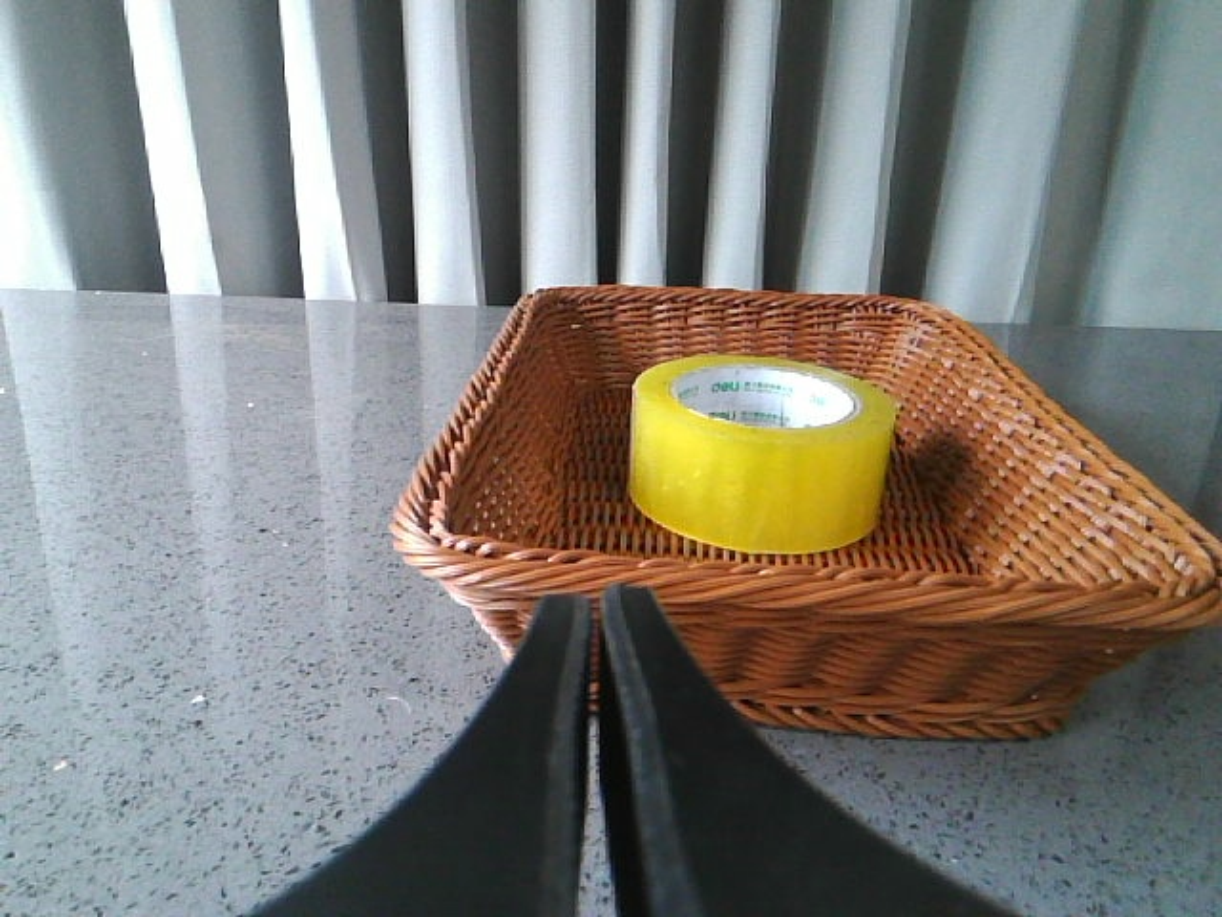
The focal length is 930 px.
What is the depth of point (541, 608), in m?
0.11
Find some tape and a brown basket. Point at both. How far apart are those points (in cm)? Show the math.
Tape: at (760, 453), depth ≈ 36.0 cm
Brown basket: at (1062, 554), depth ≈ 32.8 cm
Offset across the image ≈ 10.5 cm
Depth offset = 36.0 - 32.8 = 3.2 cm
Distance = sqrt(offset across the image^2 + depth offset^2) = sqrt(10.5^2 + 3.2^2) = 11.0 cm
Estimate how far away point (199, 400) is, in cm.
55.8
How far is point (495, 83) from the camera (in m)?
0.74
